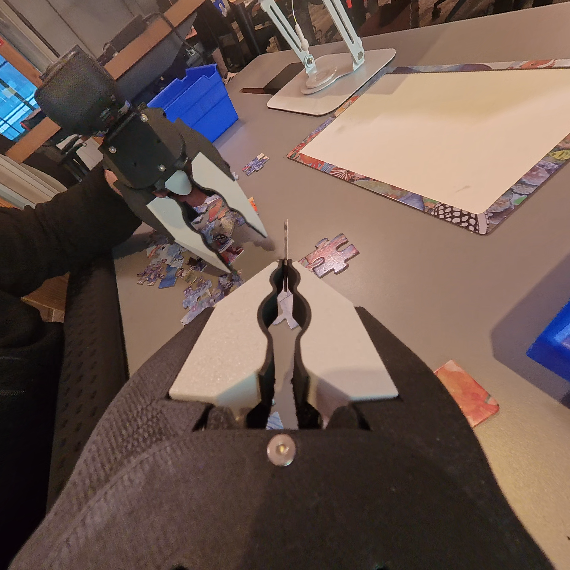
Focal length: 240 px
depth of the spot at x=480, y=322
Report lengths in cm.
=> It's 16.2 centimeters away.
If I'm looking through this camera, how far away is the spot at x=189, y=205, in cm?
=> I'd say 28.9 centimeters.
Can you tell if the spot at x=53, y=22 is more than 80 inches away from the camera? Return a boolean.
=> true
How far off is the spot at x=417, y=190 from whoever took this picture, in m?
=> It's 0.239 meters away.
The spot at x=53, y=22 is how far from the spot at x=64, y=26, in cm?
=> Close to 13.8 centimeters.
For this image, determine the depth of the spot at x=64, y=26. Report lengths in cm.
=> Around 408.1 centimeters.
